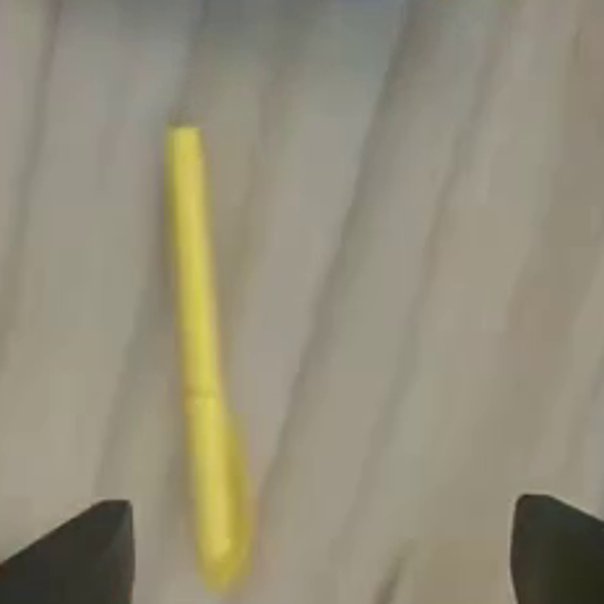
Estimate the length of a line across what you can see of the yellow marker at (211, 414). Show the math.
Real span ≈ 13.8 cm
Opposite edges: (185, 127), (228, 586)
Apparent span = √((228 - 185)² + (586 - 127)²) = 461 px
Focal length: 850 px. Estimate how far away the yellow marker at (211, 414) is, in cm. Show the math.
Distance from the camera = focal length × real span / apparent span = 850 × 13.8 / 461 = 25.4 cm
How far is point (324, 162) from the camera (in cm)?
24.8
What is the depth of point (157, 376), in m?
0.25
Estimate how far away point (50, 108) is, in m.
0.23
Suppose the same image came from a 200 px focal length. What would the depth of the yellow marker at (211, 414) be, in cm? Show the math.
Distance from the camera = focal length × real span / apparent span = 200 × 13.8 / 461 = 6.0 cm
